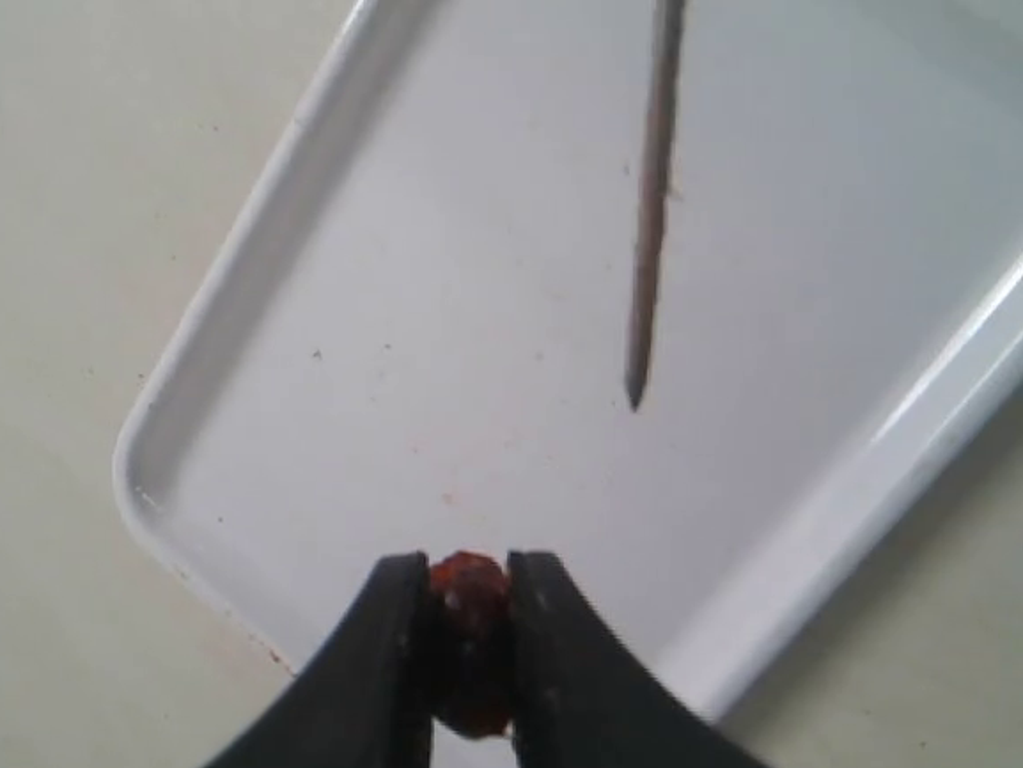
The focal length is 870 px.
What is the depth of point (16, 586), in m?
0.319
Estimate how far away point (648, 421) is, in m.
0.236
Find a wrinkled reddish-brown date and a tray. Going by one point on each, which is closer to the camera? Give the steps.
Wrinkled reddish-brown date: at (468, 625), depth ≈ 10.6 cm
Tray: at (385, 376), depth ≈ 26.1 cm
Compare the depths: 10.6 < 26.1
Closer to the camera: wrinkled reddish-brown date
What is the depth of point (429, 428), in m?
0.258
